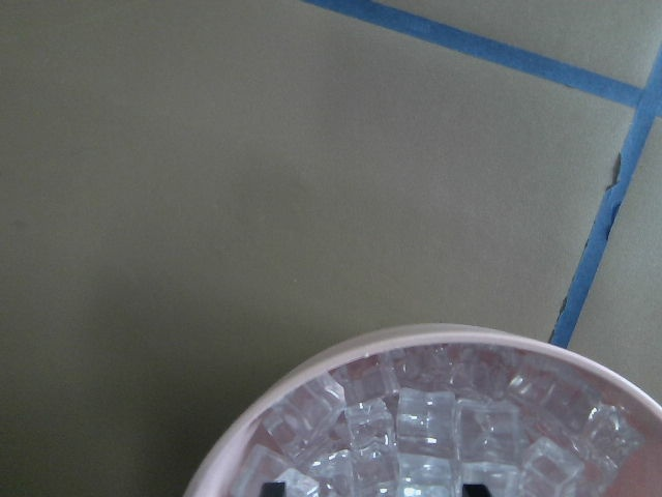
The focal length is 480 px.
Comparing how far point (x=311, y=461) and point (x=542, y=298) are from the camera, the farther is point (x=542, y=298).
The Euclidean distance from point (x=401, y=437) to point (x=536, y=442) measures 2.2 in.
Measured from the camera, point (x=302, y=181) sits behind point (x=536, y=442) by 1.9 in.
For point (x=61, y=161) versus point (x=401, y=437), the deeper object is point (x=61, y=161).
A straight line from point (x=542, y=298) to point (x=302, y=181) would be 5.5 in long.
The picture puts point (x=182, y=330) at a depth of 10.2 in.
